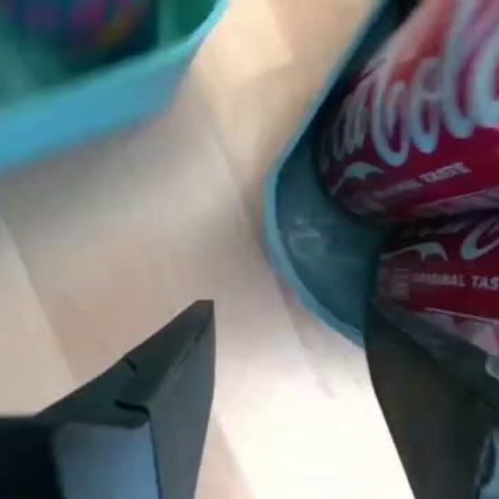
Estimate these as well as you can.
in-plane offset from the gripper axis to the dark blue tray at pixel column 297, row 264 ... 1 cm to the right; 2 cm down
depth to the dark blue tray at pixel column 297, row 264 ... 20 cm
